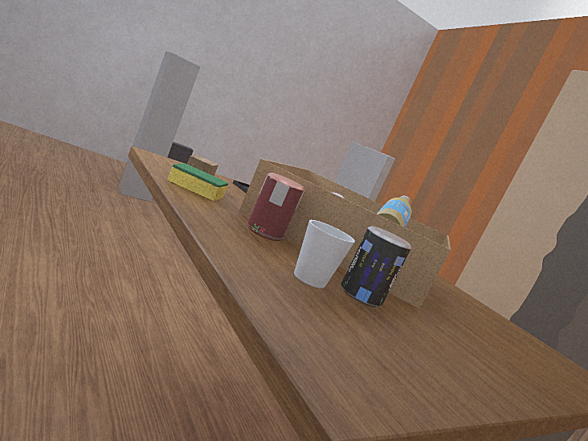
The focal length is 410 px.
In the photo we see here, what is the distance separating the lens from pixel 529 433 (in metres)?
0.498

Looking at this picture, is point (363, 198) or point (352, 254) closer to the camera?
point (352, 254)

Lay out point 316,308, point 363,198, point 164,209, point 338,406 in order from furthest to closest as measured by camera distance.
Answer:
point 363,198
point 164,209
point 316,308
point 338,406

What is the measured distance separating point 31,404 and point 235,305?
89.3cm

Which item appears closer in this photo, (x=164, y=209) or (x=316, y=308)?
(x=316, y=308)

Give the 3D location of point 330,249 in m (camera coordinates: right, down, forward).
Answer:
(0.053, 0.042, 0.594)

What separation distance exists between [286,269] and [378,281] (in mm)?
141

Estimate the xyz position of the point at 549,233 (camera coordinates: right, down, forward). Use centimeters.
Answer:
(93.7, 4.7, 150.3)

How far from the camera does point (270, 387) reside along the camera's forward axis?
38.1 centimetres

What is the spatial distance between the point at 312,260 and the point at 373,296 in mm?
112

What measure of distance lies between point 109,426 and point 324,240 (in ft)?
2.822

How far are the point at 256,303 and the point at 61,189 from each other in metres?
2.477

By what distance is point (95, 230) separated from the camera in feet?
7.097

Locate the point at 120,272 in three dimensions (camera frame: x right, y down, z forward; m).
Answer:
(-0.768, 0.232, 1.856)

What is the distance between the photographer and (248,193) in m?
0.846

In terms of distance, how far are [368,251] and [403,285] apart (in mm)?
166

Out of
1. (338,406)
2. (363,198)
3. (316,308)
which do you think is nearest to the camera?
(338,406)

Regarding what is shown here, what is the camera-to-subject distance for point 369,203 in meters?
1.058

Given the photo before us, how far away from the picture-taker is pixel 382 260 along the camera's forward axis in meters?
0.616

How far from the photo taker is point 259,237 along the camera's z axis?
74.7cm

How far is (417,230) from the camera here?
1021 mm

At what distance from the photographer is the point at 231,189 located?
105.9 centimetres

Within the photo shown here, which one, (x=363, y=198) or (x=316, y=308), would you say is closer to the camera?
(x=316, y=308)
